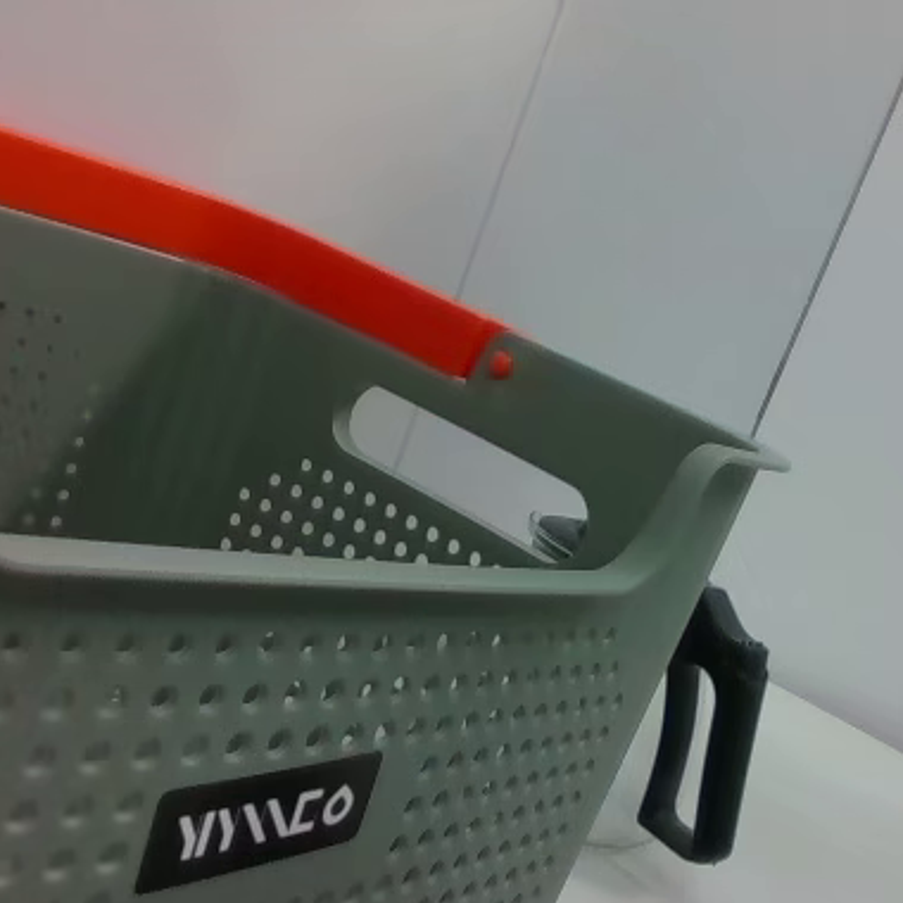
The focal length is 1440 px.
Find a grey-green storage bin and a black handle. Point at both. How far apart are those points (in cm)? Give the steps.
Grey-green storage bin: at (86, 445), depth ≈ 51.6 cm
Black handle: at (714, 642), depth ≈ 57.0 cm
Difference across the image ≈ 24.0 cm
Depth difference = 57.0 - 51.6 = 5.4 cm
Straight-line distance = sqrt(difference across the image^2 + depth difference^2) = sqrt(24.0^2 + 5.4^2) = 24.6 cm
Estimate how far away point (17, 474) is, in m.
0.502
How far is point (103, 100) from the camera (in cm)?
48.9
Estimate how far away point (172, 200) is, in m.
0.504
